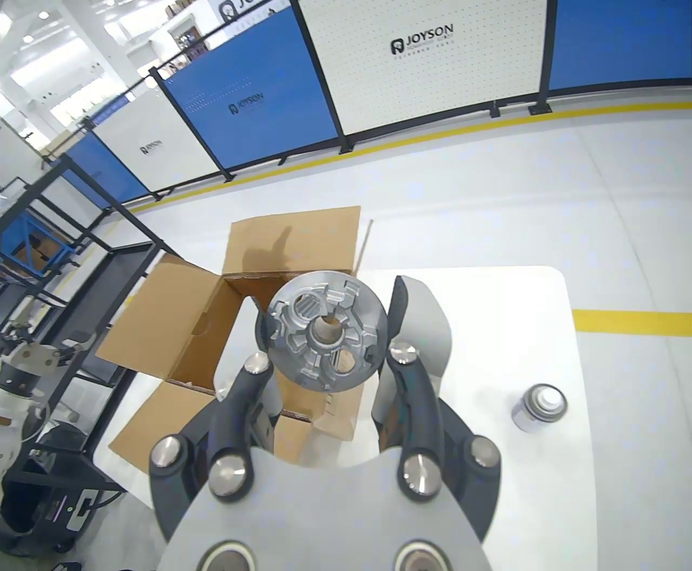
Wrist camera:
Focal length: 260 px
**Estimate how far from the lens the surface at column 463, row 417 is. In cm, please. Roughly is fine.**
40 cm.

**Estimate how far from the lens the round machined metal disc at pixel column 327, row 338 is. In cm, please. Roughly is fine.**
12 cm.

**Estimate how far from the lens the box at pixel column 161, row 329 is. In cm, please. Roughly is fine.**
47 cm.

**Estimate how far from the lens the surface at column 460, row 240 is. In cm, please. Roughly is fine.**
136 cm.

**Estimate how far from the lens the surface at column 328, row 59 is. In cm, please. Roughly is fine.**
184 cm.

